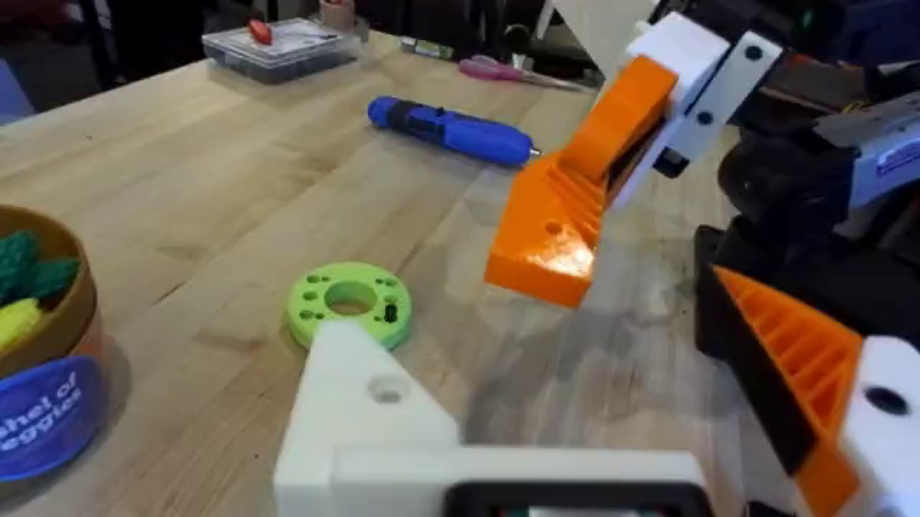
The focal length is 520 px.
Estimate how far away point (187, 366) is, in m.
0.336
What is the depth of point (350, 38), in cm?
82.8
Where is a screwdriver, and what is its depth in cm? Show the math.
Location: (490, 141)
Opposite edges: (449, 148), (458, 113)
Size in pixels = √((458 - 449)² + (148 - 113)²) = 36 px
Actual size ≈ 4.2 cm
Depth = focal length · actual size / size in pixels = 520 · 4.2 / 36 = 60.7 cm
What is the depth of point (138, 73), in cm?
241.0
